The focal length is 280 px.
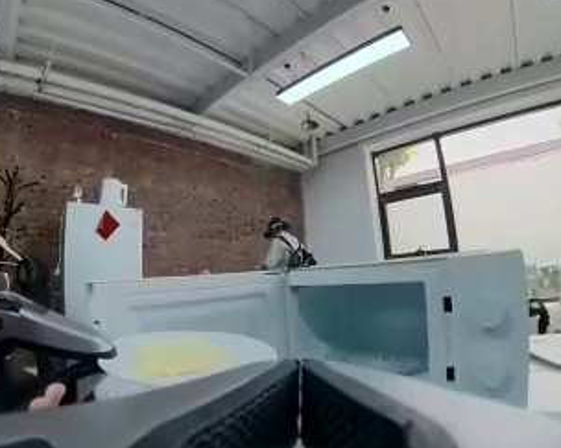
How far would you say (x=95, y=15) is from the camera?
58.95 inches

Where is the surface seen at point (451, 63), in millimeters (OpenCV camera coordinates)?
(1599, -1531, 2139)

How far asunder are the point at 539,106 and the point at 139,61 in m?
3.94

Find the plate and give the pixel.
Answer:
(179,356)

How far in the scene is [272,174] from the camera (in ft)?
12.00

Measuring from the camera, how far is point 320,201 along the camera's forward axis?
380.4cm

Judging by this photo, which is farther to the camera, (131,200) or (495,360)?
(131,200)

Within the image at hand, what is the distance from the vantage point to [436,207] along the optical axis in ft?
9.42

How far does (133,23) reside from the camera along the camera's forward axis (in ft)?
5.39

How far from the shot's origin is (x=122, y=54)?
75.89 inches

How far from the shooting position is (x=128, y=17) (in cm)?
147.8

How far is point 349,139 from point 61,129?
3.11 metres

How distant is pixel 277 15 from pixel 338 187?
7.528 feet

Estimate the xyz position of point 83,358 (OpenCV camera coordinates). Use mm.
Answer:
(-150, 101, 176)

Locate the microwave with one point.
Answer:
(392, 312)

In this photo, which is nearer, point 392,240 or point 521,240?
point 521,240

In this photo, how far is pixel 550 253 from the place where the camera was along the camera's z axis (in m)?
2.04

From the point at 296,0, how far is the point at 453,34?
1.33 meters

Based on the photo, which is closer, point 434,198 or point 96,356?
point 96,356
